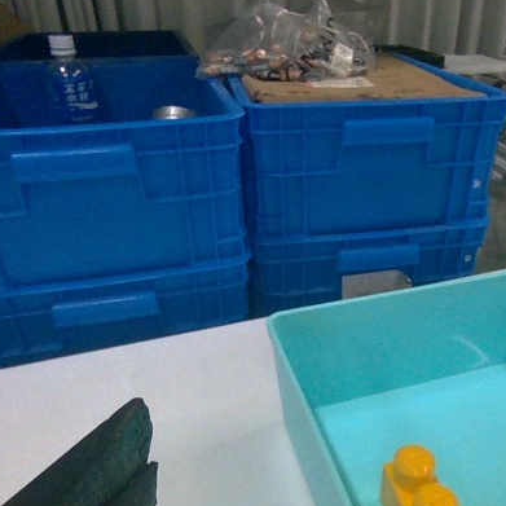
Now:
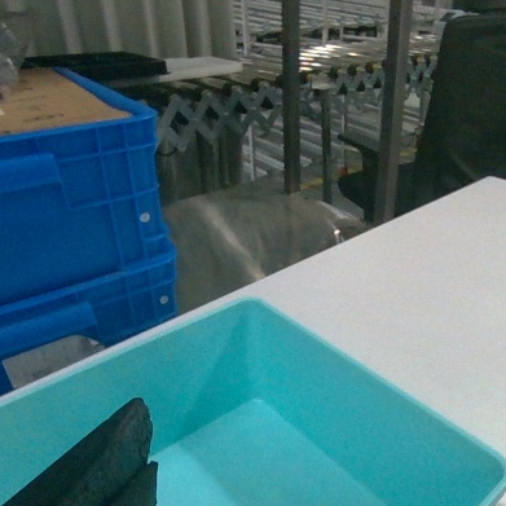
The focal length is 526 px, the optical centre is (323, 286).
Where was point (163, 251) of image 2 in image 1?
[479, 216]
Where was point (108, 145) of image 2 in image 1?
[470, 118]
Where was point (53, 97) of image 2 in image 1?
[404, 76]
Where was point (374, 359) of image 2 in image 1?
out of view
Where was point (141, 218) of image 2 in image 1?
[474, 183]
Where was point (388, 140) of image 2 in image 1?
out of view
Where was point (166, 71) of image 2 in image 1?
[445, 66]
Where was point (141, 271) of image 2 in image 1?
[461, 228]
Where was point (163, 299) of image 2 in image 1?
[467, 258]
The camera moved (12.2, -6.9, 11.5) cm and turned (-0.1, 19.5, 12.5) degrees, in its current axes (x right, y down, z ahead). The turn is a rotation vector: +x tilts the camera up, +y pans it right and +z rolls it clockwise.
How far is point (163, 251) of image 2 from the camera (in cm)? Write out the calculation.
Same point in image 1: (479, 216)
Lens distortion: small
Corrected for the turn = (479, 216) rotated by (0.1, -19.5, -12.5) degrees = (279, 206)
Shift in x = 279 - 163 = 116 px
Pixels from centre = 279 - 323 = -44 px
Depth = (focal length * move right - pixels from centre * move ahead) / shift = (526 * 12.2 - (-44) * 11.5) / 116 = (6417.2 - (-506)) / 116 = 6923.2 / 116 = 59.7 cm
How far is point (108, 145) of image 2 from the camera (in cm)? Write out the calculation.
Same point in image 1: (470, 118)
Lens distortion: small
Corrected for the turn = (470, 118) rotated by (0.1, -19.5, -12.5) degrees = (250, 113)
Shift in x = 250 - 108 = 142 px
Pixels from centre = 250 - 323 = -73 px
Depth = (focal length * move right - pixels from centre * move ahead) / shift = (526 * 12.2 - (-73) * 11.5) / 142 = (6417.2 - (-839.5)) / 142 = 7256.7 / 142 = 51.1 cm
